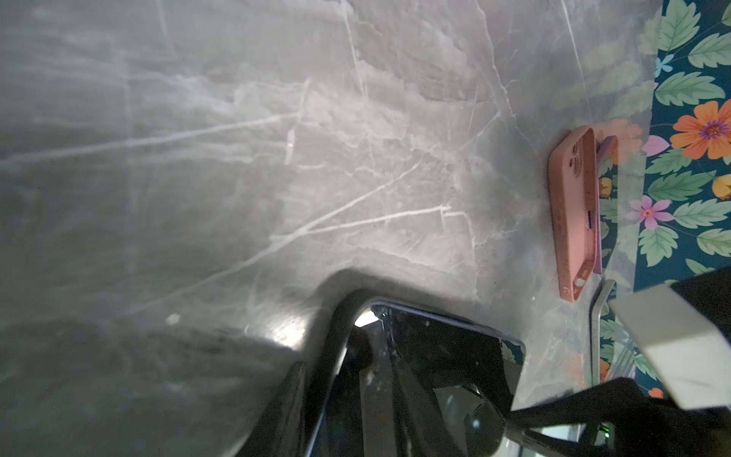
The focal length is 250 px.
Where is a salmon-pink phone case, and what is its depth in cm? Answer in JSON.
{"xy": [564, 179], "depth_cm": 21.3}
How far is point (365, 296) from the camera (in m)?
0.108
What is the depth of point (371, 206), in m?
0.110
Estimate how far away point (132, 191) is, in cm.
6.6
